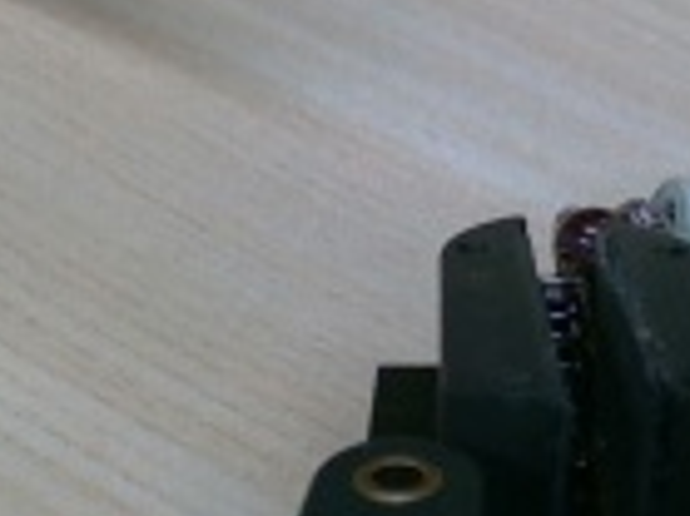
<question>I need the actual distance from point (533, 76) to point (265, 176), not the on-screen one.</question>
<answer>1.4 in</answer>
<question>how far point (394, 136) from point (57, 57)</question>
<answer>1.8 in</answer>
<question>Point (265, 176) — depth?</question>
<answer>5.3 in</answer>
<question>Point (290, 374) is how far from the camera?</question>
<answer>5.0 in</answer>
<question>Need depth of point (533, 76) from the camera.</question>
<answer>5.4 in</answer>
